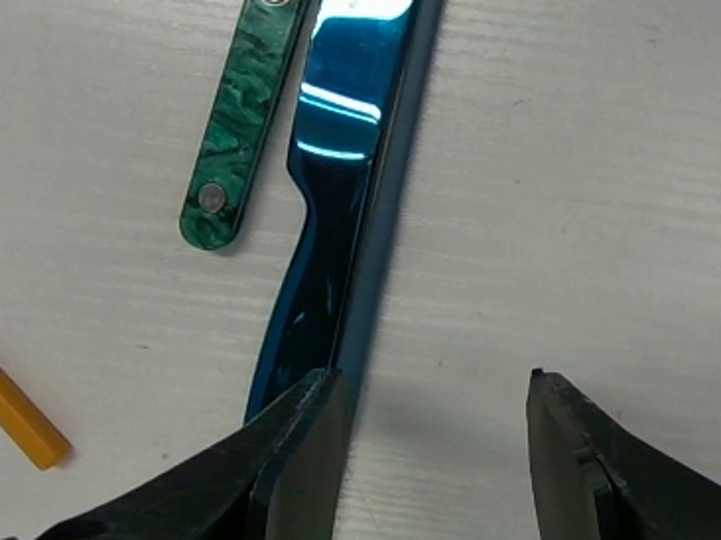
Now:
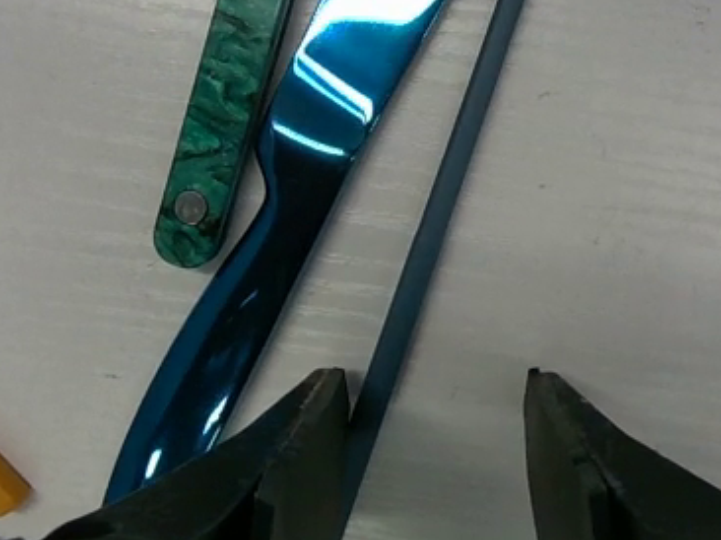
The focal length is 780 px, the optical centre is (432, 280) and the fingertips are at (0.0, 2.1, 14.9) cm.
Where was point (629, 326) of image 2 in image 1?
[594, 303]
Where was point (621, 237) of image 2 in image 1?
[586, 225]
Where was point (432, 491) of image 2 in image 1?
[423, 449]
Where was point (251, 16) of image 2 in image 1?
[266, 35]
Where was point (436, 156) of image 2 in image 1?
[428, 156]
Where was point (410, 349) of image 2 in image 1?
[405, 323]
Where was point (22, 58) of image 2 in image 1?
[70, 70]
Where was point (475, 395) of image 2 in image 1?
[461, 363]
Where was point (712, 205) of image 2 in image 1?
[664, 198]
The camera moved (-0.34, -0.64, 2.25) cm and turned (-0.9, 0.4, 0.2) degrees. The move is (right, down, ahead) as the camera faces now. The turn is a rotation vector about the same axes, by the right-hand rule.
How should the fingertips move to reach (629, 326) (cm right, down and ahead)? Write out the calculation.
Same point in image 1: (594, 303)
Lens distortion: small
Corrected for the turn = (594, 303) rotated by (0.9, -0.4, -0.2) degrees = (588, 290)
Disparity in x = 588 - 629 = -41 px
Pixels from centre = 588 - 432 = 156 px
Depth = (focal length × move right - pixels from centre × move ahead) / disparity = (780 × (-0.34) - 156 × 2.25) / (-41) = (-265.2 - 351) / (-41) = -616.2 / (-41) = 15.0 cm
Right of the camera = (x - centre x) × depth / focal length = (629 - 432) × 15.0 / 780 = 3.8 cm
Down from the camera = (y - centre y) × depth / focal length = (326 - 280) × 15.0 / 780 = 0.9 cm
From the fingertips = (right, down, depth) - fingertips = (3.8, 0.9, 15.0) - (0.0, 2.1, 14.9) = (3.8, -1.2, 0.1) cm
Between the fingers? maybe
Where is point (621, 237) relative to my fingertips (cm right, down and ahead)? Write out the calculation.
Same point in image 1: (586, 225)
Lens distortion: small
Corrected for the turn = (586, 225) rotated by (0.9, -0.4, -0.2) degrees = (580, 212)
Disparity in x = 580 - 621 = -41 px
Pixels from centre = 580 - 432 = 148 px
Depth = (focal length × move right - pixels from centre × move ahead) / disparity = (780 × (-0.34) - 148 × 2.25) / (-41) = (-265.2 - 333) / (-41) = -598.2 / (-41) = 14.6 cm
Right of the camera = (x - centre x) × depth / focal length = (621 - 432) × 14.6 / 780 = 3.5 cm
Down from the camera = (y - centre y) × depth / focal length = (237 - 280) × 14.6 / 780 = -0.8 cm
From the fingertips = (right, down, depth) - fingertips = (3.5, -0.8, 14.6) - (0.0, 2.1, 14.9) = (3.5, -2.9, -0.3) cm
Between the fingers? no
